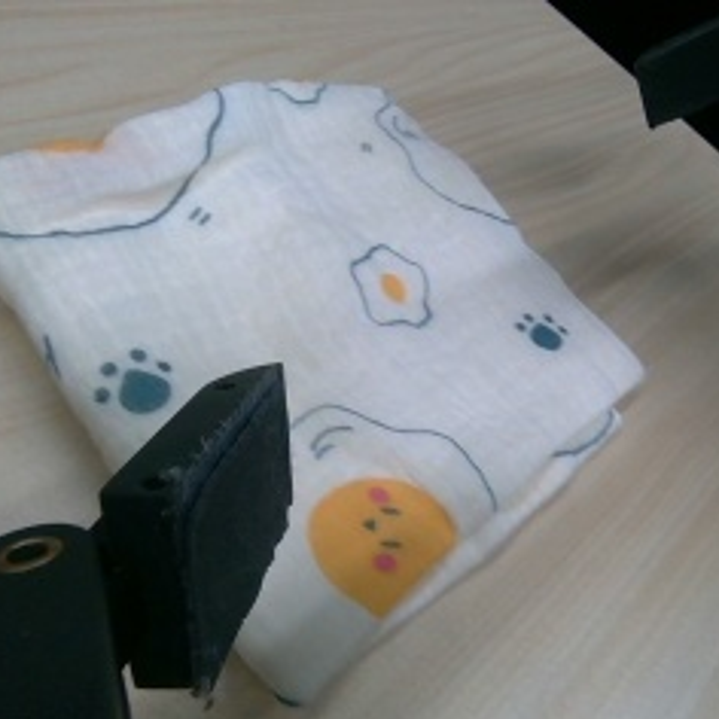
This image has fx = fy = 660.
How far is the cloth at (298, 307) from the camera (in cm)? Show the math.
Actual size ≈ 14.4 cm
Endpoints: (161, 111), (477, 562)
Apparent size = sqrt((477 - 161)^2 + (562 - 111)^2) = 551 px
Depth = focal length * actual size / apparent size = 660 * 14.4 / 551 = 17.2 cm
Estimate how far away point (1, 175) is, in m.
0.152
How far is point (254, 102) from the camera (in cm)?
20.0
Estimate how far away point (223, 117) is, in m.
0.186
